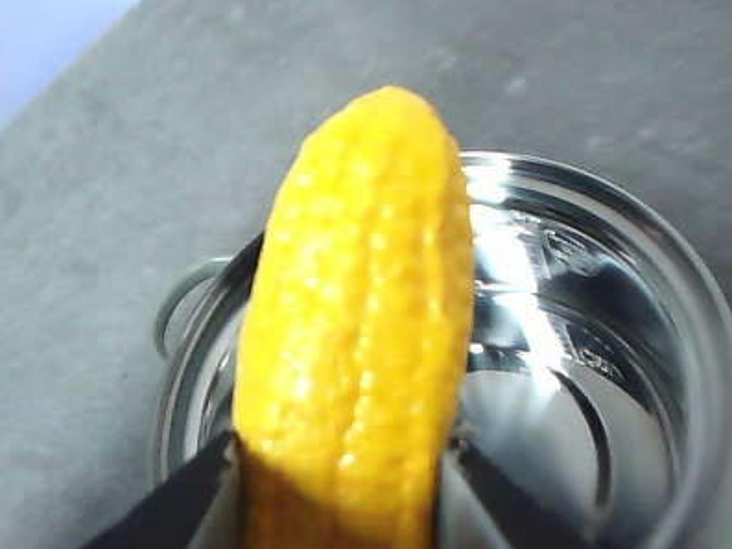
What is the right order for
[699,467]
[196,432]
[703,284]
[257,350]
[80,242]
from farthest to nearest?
[80,242]
[196,432]
[703,284]
[699,467]
[257,350]

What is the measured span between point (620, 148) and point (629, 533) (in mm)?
257

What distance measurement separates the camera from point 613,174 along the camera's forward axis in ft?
1.702

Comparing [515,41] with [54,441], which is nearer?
[54,441]

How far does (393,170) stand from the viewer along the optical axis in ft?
0.390

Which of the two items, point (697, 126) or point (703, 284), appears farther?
point (697, 126)

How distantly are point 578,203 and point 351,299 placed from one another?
24.7 cm

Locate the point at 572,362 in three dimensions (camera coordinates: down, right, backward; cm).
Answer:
(4.3, 10.0, -40.4)

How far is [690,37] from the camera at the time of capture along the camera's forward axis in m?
0.558

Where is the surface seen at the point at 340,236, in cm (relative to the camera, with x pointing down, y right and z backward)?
(-0.5, -0.4, -11.7)

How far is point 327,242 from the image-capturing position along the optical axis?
117 millimetres

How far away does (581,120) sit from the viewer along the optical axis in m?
0.550

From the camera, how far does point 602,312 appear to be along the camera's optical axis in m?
0.371

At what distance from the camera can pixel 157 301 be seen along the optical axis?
1.926ft

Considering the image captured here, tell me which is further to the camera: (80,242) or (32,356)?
(80,242)

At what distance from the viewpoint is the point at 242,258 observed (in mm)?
391

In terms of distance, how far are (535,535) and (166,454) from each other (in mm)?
286

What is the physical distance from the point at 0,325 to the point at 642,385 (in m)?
0.476

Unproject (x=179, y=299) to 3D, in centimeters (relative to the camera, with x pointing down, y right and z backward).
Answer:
(1.2, -9.2, -40.8)

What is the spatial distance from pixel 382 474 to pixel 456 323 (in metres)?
0.024

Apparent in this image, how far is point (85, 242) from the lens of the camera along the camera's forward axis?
649 millimetres

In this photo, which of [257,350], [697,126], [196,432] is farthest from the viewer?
[697,126]
